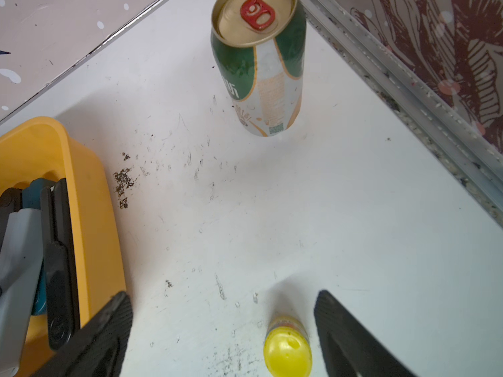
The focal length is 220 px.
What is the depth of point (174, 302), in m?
0.220
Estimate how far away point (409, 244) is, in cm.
18.3
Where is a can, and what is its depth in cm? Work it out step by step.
Pixel: (259, 21)
Edges: (214, 57), (303, 57)
Apparent size = 303 - 214 = 89 px
True size ≈ 6.0 cm
Depth = focal length · true size / apparent size = 220 · 6.0 / 89 = 14.8 cm
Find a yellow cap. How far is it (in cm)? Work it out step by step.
Pixel: (288, 351)
Edges: (264, 351), (310, 351)
Apparent size = 310 - 264 = 46 px
True size ≈ 3.2 cm
Depth = focal length · true size / apparent size = 220 · 3.2 / 46 = 15.3 cm
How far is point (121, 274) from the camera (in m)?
0.224
